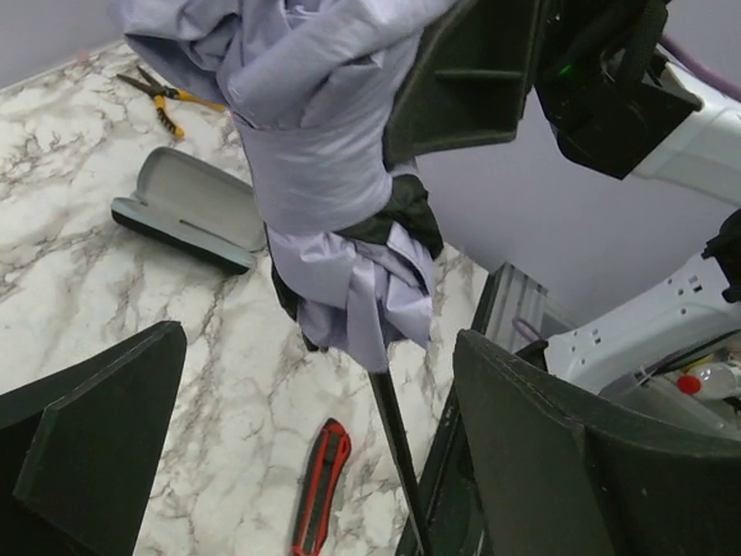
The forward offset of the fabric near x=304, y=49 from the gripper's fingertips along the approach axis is 2.0 cm.
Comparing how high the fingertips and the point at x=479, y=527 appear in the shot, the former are higher.
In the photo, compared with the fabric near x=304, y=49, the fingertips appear lower.
